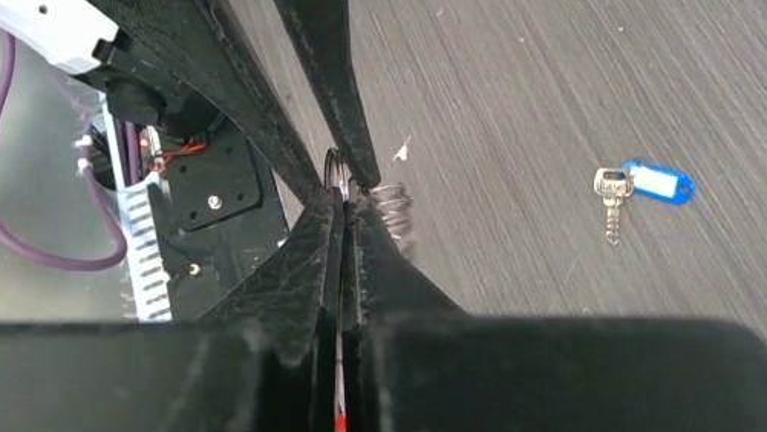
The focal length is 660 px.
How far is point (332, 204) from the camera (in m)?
0.14
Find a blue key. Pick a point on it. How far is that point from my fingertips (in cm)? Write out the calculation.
Where the fingertips would meet: at (342, 209), depth ≈ 14.9 cm
Blue key: at (663, 183), depth ≈ 44.4 cm
Ahead = object depth - fingertip depth = 44.4 - 14.9 = 29.5 cm
Right of the fingertips ≈ 21.0 cm
Down from the fingertips ≈ 1.8 cm
Total distance = sqrt(ahead^2 + right^2 + down^2) = sqrt(29.5^2 + 21.0^2 + 1.8^2) = 36.3 cm
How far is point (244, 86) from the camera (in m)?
0.13
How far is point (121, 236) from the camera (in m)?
0.52
